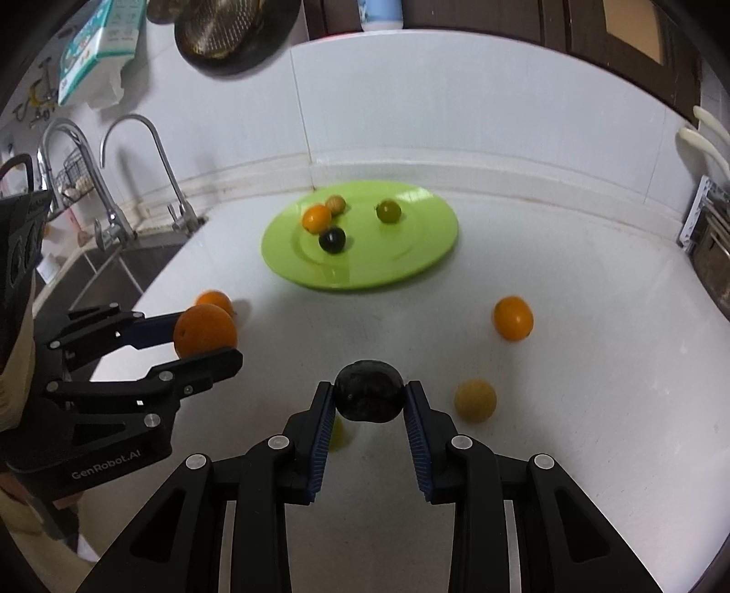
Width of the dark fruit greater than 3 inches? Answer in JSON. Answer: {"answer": false}
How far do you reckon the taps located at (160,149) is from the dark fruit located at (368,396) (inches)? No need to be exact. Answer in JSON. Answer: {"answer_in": 19}
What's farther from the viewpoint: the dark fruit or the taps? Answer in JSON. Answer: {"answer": "taps"}
